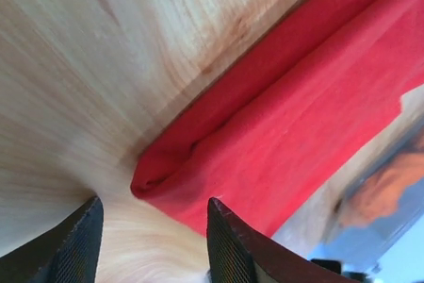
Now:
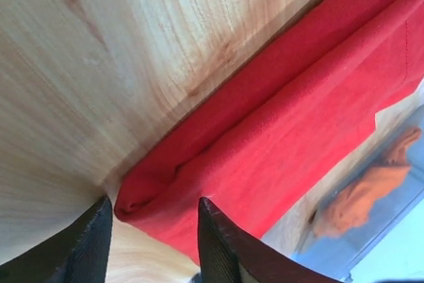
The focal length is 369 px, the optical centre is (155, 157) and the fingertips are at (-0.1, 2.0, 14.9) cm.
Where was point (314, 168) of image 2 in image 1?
[337, 151]
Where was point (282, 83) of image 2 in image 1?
[298, 58]
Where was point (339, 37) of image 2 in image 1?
[356, 8]
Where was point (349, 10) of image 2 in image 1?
out of view
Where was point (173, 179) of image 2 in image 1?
[189, 157]
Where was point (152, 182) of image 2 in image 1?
[167, 160]
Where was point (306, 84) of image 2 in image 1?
[322, 58]
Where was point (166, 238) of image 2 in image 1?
[183, 217]
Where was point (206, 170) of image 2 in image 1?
[222, 147]
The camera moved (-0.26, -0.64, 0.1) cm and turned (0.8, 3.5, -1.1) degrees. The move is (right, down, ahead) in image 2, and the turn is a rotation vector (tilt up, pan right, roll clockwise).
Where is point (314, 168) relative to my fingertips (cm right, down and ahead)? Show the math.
In image 1: (337, 151)
Lens distortion: small
Corrected for the turn = (337, 151) rotated by (-0.8, -3.5, 1.1) degrees = (310, 159)
Parallax in y = 159 − 168 = -9 px, too small to triangulate
Depth ≈ 29.4 cm
Right of the camera = (x − centre x) × depth / focal length = (314 − 155) × 29.4 / 369 = 12.7 cm
Down from the camera = (y − centre y) × depth / focal length = (168 − 157) × 29.4 / 369 = 0.9 cm
Offset = (right, down, depth) − fingertips = (12.7, 0.9, 29.4) − (-0.1, 2.0, 14.9) = (12.8, -1.1, 14.5) cm
Between the fingers? no
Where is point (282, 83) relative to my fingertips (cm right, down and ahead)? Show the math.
In image 1: (298, 58)
Lens distortion: small
Corrected for the turn = (298, 58) rotated by (-0.8, -3.5, 1.1) degrees = (274, 68)
Parallax in y = 68 − 83 = -15 px
Pixels from centre = 68 − 157 = -89 px
Depth = (focal length × move down − pixels from centre × move ahead) / parallax = (369 × (-0.64) − (-89) × 0.1) / (-15) = (-236.16 − (-8.9)) / (-15) = -227.26 / (-15) = 15.2 cm
Right of the camera = (x − centre x) × depth / focal length = (282 − 155) × 15.2 / 369 = 5.2 cm
Down from the camera = (y − centre y) × depth / focal length = (83 − 157) × 15.2 / 369 = -3.0 cm
Offset = (right, down, depth) − fingertips = (5.2, -3.0, 15.2) − (-0.1, 2.0, 14.9) = (5.3, -5.0, 0.3) cm
Between the fingers? no
